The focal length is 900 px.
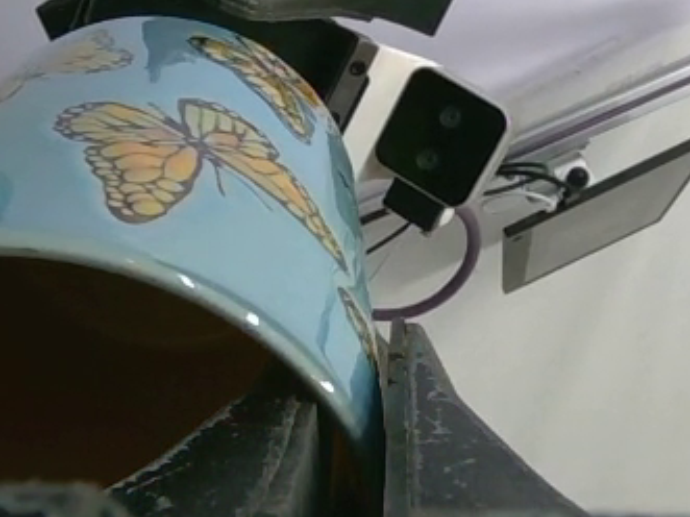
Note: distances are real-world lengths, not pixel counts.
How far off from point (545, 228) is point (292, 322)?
0.73 metres

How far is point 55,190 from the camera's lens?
0.10 meters

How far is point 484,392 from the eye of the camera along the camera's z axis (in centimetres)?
126.6

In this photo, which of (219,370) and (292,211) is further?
(219,370)

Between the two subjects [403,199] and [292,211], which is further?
[403,199]

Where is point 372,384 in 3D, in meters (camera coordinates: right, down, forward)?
(0.004, 0.016, 0.114)

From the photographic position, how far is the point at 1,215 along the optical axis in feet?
0.33

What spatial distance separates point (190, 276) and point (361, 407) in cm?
2.5

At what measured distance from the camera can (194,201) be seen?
0.11 meters

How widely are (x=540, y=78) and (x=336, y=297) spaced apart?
3.005 feet

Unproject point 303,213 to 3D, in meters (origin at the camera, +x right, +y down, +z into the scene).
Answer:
(-0.006, -0.006, 0.127)

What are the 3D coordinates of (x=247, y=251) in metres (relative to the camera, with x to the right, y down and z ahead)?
(-0.011, -0.001, 0.109)

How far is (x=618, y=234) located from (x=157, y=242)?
3.331ft

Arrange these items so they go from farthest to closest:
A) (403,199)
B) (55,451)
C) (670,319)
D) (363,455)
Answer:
(670,319) → (403,199) → (55,451) → (363,455)

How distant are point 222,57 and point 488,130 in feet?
0.59

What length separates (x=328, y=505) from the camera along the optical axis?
0.261 feet

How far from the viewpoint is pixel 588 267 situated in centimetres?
119.4

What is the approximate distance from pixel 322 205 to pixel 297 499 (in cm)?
6.3

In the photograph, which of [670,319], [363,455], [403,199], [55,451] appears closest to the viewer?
[363,455]

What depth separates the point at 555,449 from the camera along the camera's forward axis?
1341mm

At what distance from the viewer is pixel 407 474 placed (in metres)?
0.08

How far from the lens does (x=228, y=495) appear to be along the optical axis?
7.8cm

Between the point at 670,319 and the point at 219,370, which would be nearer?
the point at 219,370
